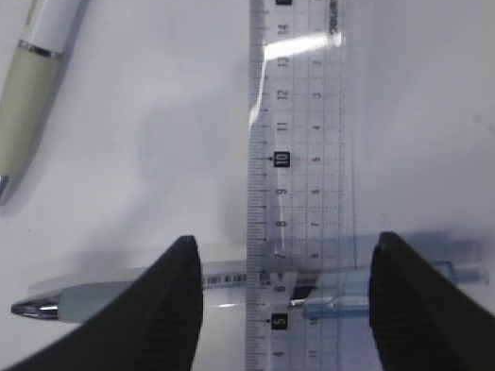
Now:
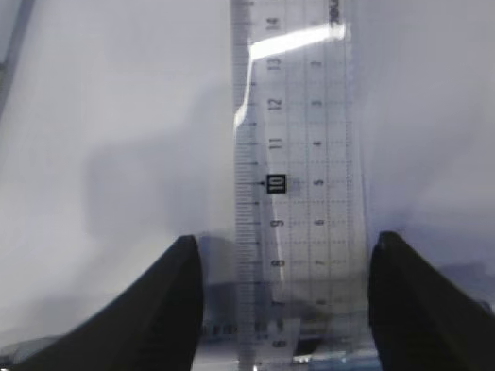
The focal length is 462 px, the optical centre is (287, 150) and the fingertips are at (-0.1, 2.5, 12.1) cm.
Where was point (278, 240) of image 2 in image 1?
[281, 205]
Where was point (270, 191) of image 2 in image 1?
[276, 165]
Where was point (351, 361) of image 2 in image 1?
[337, 305]
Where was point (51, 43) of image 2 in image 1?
[100, 39]
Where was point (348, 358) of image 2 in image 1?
[334, 302]
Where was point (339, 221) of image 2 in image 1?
[332, 191]
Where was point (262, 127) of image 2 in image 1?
[271, 113]
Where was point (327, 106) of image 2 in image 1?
[325, 97]
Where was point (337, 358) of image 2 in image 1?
[326, 302]
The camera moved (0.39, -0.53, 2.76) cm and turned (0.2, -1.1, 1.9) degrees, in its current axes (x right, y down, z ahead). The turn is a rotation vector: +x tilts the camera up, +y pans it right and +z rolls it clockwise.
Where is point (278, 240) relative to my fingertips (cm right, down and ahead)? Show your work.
Match in image 1: (281, 205)
Lens distortion: small
With the camera's turn undone = (281, 205) rotated by (-0.2, 1.1, -1.9) degrees = (292, 207)
Disparity in y = 207 - 240 = -33 px
Pixels from centre = 207 - 150 = 57 px
Depth = (focal length * move down - pixels from centre * move ahead) / disparity = (462 * (-0.53) - 57 * 2.76) / (-33) = (-244.86 - 157.32) / (-33) = -402.18 / (-33) = 12.2 cm
Right of the camera = (x - centre x) * depth / focal length = (278 - 287) * 12.2 / 462 = -0.2 cm
Down from the camera = (y - centre y) * depth / focal length = (240 - 150) * 12.2 / 462 = 2.4 cm
From the fingertips = (right, down, depth) - fingertips = (-0.2, 2.4, 12.2) - (-0.1, 2.5, 12.1) = (-0.1, -0.1, 0.1) cm
If I closed now, would that point be between the fingertips? yes
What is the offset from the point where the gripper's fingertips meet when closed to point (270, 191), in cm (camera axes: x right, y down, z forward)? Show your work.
Match in image 1: (276, 165)
Lens distortion: small
With the camera's turn undone = (276, 165) rotated by (-0.2, 1.1, -1.9) degrees = (285, 167)
Disparity in y = 167 - 191 = -24 px
Pixels from centre = 167 - 150 = 17 px
Depth = (focal length * move down - pixels from centre * move ahead) / disparity = (462 * (-0.53) - 17 * 2.76) / (-24) = (-244.86 - 46.92) / (-24) = -291.78 / (-24) = 12.2 cm
Right of the camera = (x - centre x) * depth / focal length = (270 - 287) * 12.2 / 462 = -0.4 cm
Down from the camera = (y - centre y) * depth / focal length = (191 - 150) * 12.2 / 462 = 1.1 cm
From the fingertips = (right, down, depth) - fingertips = (-0.4, 1.1, 12.2) - (-0.1, 2.5, 12.1) = (-0.3, -1.4, 0.1) cm
If I closed now, would that point be between the fingertips? maybe
